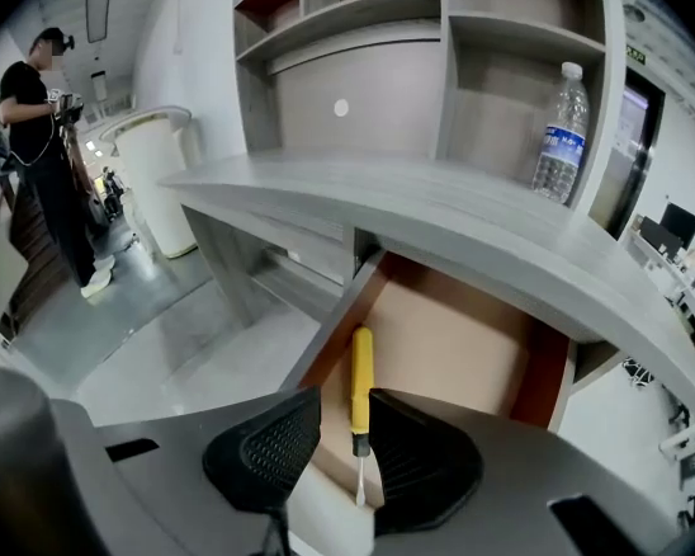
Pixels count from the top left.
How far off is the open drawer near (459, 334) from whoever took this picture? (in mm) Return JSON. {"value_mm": 161}
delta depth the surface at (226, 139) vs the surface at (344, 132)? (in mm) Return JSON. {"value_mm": 264}
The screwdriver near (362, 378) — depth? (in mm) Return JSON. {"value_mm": 148}
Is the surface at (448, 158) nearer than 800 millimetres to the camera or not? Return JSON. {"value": true}
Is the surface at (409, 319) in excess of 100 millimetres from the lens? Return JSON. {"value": true}
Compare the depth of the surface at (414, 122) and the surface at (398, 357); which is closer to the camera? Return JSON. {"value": "surface at (398, 357)"}
